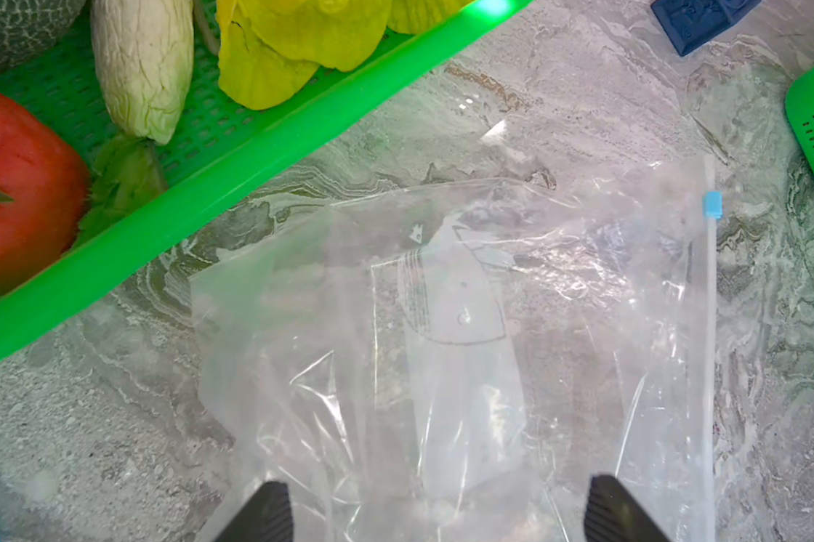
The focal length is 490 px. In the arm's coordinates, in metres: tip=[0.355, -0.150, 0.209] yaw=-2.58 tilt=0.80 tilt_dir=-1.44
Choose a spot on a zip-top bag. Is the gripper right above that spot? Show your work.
Zip-top bag: at (450, 322)
Where the gripper would land: (302, 403)
Offset right in the image ~ 0.088 m
Offset up in the image ~ 0.043 m
Image right, in the arm's axes = (cos(yaw), sin(yaw)) = (cos(-2.58), sin(-2.58)) = (-0.846, -0.533)
Image up, in the arm's axes = (-sin(yaw), cos(yaw)) = (0.533, -0.846)
Move = offset right * image right + offset up * image up = 0.088 * (-0.846, -0.533) + 0.043 * (0.533, -0.846) = (-0.052, -0.083) m
New position = tip + move = (0.355, -0.150) + (-0.052, -0.083) = (0.303, -0.233) m
Length of the move = sqrt((-0.052)**2 + (-0.083)**2) = 0.098 m
Lined up (within 0.02 m)? 0.098 >= 0.02, so no
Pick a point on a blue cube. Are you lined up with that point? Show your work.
Blue cube: at (707, 0)
Where the gripper would land: (302, 403)
Offset right in the image ~ 0.301 m
Offset up in the image ~ 0.293 m
Image right, in the arm's axes = (cos(yaw), sin(yaw)) = (cos(-2.58), sin(-2.58)) = (-0.846, -0.533)
Image up, in the arm's axes = (-sin(yaw), cos(yaw)) = (0.533, -0.846)
Move = offset right * image right + offset up * image up = 0.301 * (-0.846, -0.533) + 0.293 * (0.533, -0.846) = (-0.098, -0.408) m
New position = tip + move = (0.355, -0.150) + (-0.098, -0.408) = (0.257, -0.558) m
Length of the move = sqrt((-0.098)**2 + (-0.408)**2) = 0.420 m
Lined up (within 0.02 m)? 0.420 >= 0.02, so no
